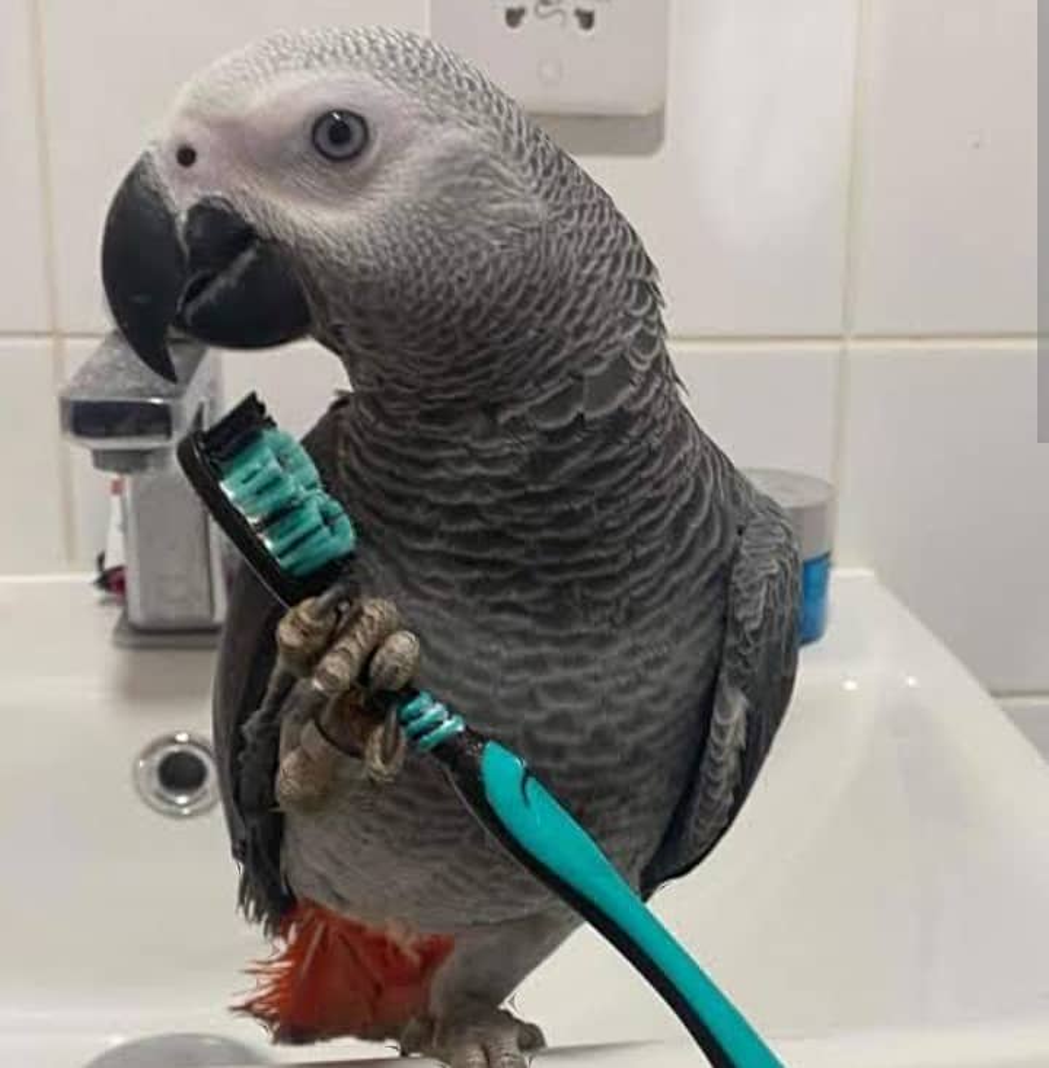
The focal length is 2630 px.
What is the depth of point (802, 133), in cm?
79.5
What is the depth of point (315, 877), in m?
0.59
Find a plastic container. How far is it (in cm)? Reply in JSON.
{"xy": [809, 535], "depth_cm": 77.8}
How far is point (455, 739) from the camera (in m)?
0.50
